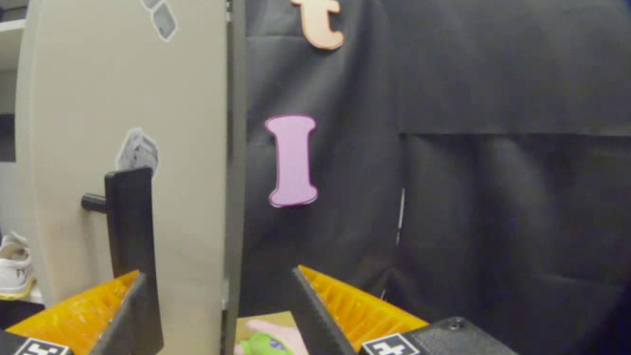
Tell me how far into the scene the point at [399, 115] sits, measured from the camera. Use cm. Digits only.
111.9
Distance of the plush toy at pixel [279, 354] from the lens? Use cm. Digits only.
59.3
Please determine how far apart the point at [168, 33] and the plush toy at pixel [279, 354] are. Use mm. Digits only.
712
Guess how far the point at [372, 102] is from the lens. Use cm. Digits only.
106.7
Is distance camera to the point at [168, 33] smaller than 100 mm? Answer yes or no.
no
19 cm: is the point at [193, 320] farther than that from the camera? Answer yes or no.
yes
